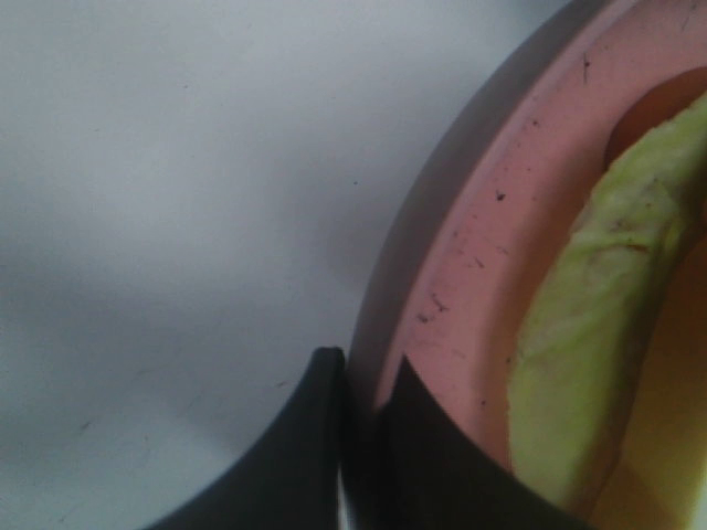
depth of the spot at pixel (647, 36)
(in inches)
Around 4.5 inches.
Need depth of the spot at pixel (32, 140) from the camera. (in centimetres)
18.3 centimetres.
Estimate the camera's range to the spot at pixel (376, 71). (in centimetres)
The camera is 22.5 centimetres from the spot at pixel (376, 71).
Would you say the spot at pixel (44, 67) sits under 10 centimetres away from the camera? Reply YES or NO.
NO.
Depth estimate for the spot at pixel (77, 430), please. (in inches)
Roughly 8.7 inches from the viewpoint.
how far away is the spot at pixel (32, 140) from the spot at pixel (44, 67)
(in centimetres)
2.4 centimetres or so.
